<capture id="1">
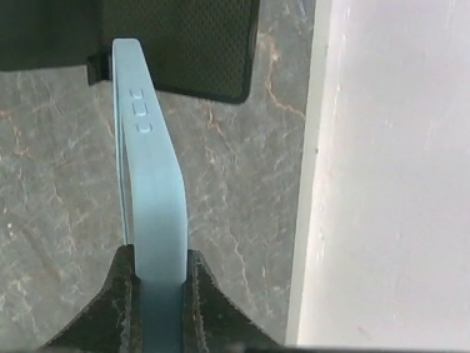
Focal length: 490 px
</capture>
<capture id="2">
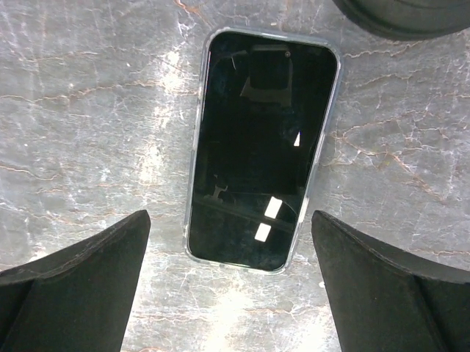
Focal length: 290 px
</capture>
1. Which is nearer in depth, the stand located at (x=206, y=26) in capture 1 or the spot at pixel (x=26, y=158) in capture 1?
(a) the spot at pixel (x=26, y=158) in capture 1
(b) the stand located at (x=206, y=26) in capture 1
b
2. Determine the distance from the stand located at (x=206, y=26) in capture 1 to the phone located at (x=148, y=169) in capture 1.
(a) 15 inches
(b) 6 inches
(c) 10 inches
b
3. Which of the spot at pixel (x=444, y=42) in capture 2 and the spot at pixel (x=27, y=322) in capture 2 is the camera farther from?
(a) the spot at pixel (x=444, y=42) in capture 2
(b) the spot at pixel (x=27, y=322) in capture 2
a
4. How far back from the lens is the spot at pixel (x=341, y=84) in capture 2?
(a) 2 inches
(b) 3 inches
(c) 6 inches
c
